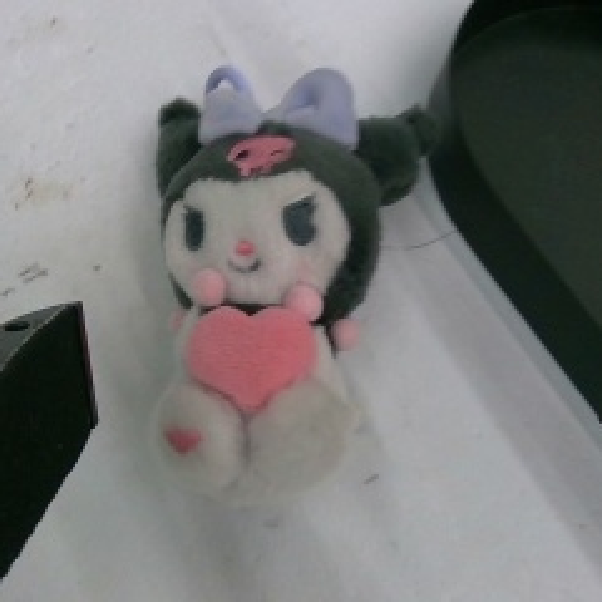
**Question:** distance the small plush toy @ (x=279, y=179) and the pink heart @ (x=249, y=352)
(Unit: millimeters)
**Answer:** 45 millimeters.

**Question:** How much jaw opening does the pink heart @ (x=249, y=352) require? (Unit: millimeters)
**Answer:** 29 millimeters.

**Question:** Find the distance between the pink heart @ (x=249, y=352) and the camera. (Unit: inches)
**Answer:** 4.8 inches.

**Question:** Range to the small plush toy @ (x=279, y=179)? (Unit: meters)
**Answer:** 0.137 meters.

